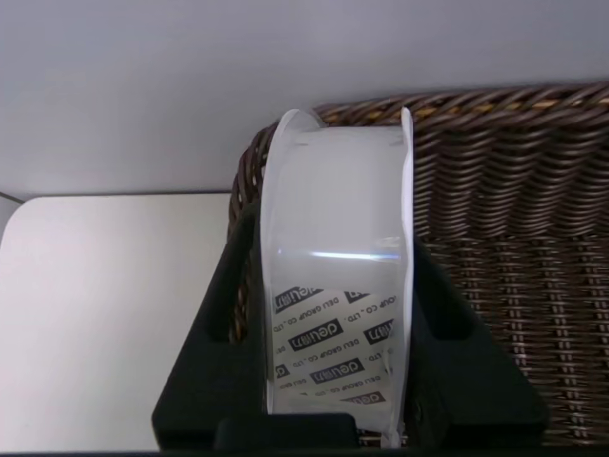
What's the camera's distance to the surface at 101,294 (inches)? About 11.1 in from the camera.
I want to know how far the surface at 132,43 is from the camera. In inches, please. Roughly 5.6 in.
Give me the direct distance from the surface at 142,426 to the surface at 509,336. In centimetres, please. Looks like 22.1 cm.
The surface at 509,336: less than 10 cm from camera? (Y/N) N
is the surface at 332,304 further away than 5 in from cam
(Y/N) N
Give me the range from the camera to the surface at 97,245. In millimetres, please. 292 mm.
